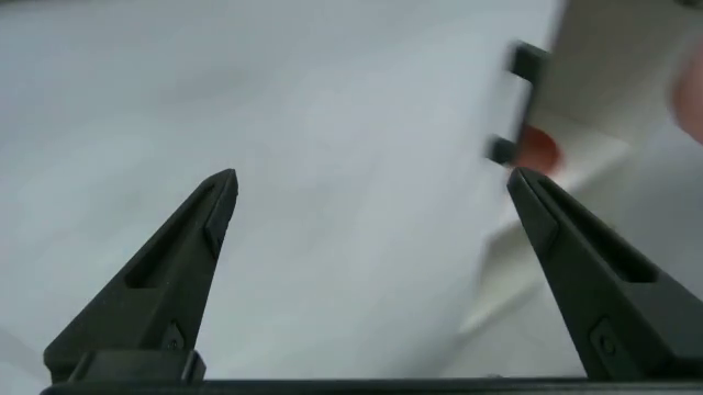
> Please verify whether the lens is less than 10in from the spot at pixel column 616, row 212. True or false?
false
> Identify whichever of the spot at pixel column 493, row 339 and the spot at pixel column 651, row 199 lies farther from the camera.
the spot at pixel column 493, row 339
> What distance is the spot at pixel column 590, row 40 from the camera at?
~20.8in
